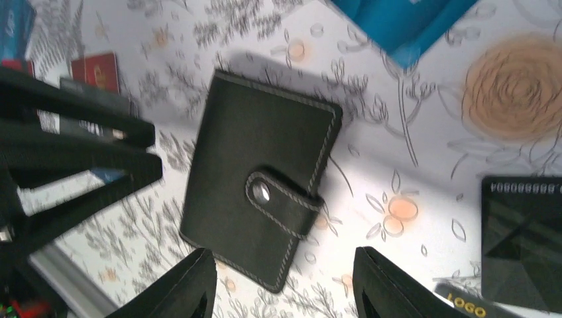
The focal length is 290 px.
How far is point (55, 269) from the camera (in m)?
0.287
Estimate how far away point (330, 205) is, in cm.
14.9
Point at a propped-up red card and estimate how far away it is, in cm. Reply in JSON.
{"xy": [94, 69], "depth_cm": 21.3}
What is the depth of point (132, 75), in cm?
19.8
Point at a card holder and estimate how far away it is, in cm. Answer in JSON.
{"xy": [270, 128], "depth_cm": 13.9}
